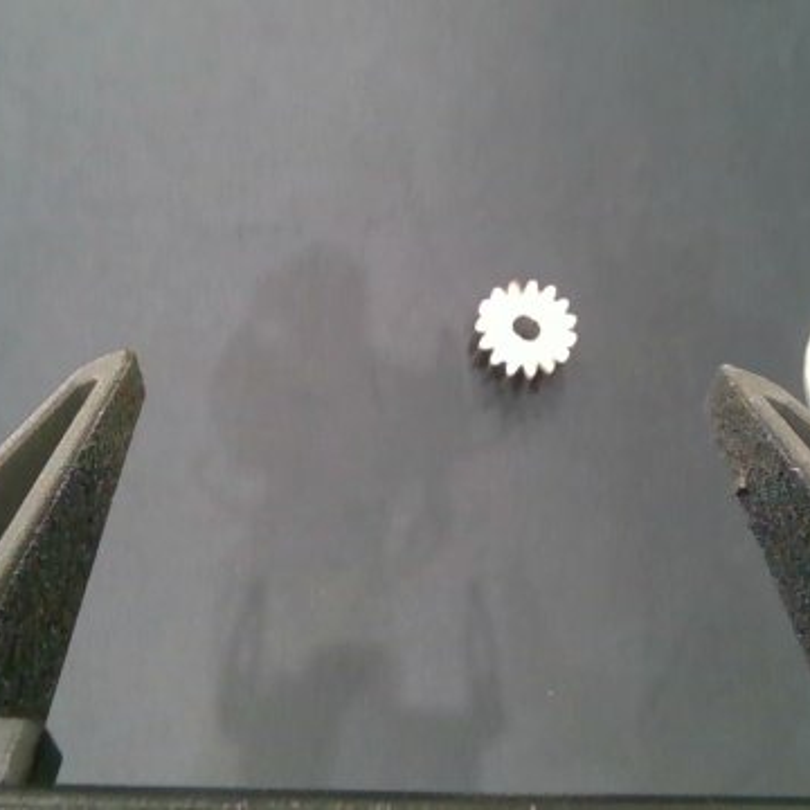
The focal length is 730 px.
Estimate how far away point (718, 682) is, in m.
0.351
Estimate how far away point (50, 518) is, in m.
0.086
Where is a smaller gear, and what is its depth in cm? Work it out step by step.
Pixel: (527, 322)
Opposite edges: (475, 324), (574, 334)
Size in the image = sqrt((574 - 475)^2 + (334 - 324)^2) = 100 px
True size: about 5.0 cm
Depth = focal length * true size / size in the image = 730 * 5.0 / 100 = 36.5 cm
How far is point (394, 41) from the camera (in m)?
0.454
